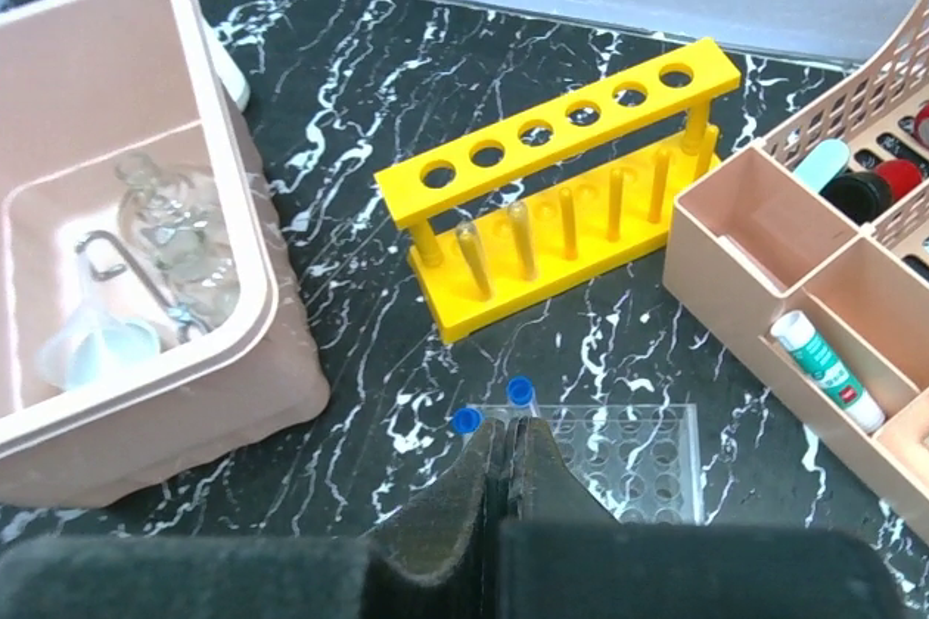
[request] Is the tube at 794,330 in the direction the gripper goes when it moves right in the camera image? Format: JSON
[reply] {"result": "yes"}
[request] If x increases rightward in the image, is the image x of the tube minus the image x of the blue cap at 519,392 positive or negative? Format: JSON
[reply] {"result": "positive"}
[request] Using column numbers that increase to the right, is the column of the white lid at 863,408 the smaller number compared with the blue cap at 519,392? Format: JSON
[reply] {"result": "no"}
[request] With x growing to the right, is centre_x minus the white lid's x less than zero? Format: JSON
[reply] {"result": "yes"}
